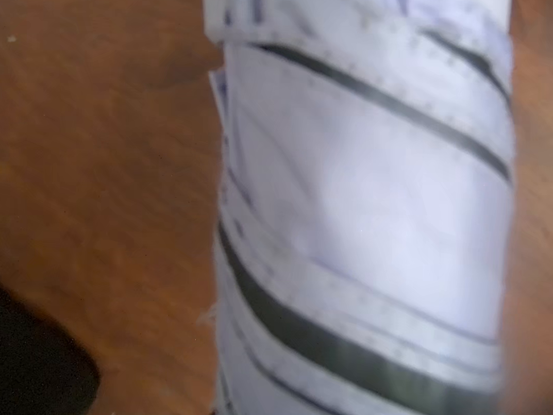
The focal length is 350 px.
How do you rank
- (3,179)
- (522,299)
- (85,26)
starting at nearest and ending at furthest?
(522,299) → (85,26) → (3,179)

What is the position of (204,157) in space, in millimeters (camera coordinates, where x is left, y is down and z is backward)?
(28, -20, -156)

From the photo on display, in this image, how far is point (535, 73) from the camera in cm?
9.7

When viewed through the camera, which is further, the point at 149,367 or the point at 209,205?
the point at 149,367

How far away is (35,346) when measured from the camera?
0.21 m

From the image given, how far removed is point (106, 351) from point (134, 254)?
0.06 meters

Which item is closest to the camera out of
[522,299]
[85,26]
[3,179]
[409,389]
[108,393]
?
[409,389]

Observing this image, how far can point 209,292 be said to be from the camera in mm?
178

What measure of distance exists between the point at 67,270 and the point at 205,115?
0.12m

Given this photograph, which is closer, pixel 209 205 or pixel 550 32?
pixel 550 32

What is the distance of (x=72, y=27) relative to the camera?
0.16 meters

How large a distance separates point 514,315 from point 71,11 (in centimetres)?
21.4

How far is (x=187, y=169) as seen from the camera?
0.16 metres

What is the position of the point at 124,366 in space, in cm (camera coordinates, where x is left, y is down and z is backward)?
(7.9, 8.1, -21.6)

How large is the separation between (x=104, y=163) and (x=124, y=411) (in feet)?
0.45

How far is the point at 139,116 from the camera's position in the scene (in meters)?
0.16

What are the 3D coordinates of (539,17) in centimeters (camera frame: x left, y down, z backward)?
(-8.3, -5.6, -9.2)

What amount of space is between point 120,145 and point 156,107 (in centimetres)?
2.6

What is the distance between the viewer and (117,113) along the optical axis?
6.59 inches

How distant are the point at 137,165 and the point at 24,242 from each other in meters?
0.09

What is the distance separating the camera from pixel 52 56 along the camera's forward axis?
0.17m

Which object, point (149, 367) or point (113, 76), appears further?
point (149, 367)

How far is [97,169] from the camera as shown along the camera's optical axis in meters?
0.18
